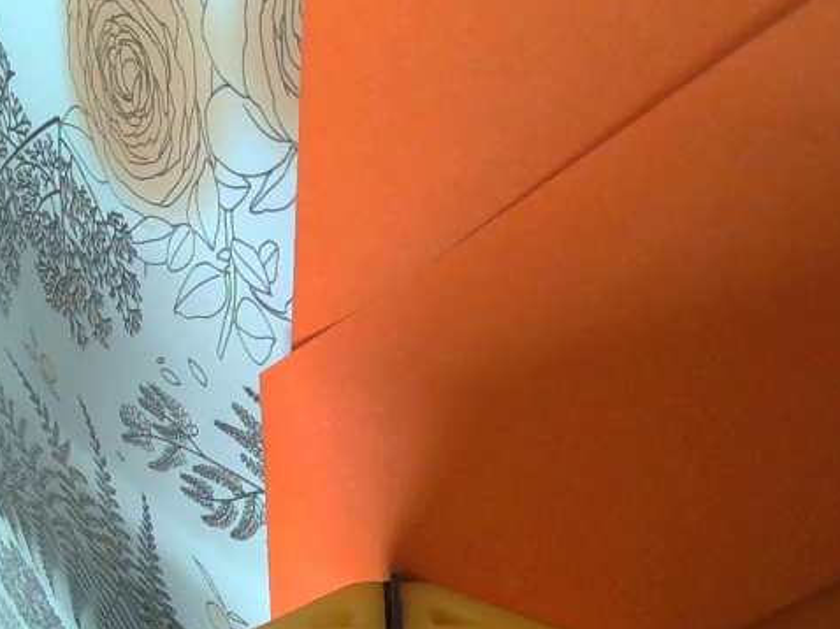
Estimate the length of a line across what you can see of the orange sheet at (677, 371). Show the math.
Actual span ≈ 4.0 cm
Edge pixels: (549, 183), (824, 585)
Span in pixels = √((824 - 549)² + (585 - 183)²) = 487 px
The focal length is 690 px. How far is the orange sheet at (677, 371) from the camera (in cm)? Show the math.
Distance = focal length × actual span / span in pixels = 690 × 4.0 / 487 = 5.7 cm
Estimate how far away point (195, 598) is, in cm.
14.6
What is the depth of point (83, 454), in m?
0.167
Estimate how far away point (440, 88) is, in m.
0.064
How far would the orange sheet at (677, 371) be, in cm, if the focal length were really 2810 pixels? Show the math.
Distance = focal length × actual span / span in pixels = 2810 × 4.0 / 487 = 23.1 cm
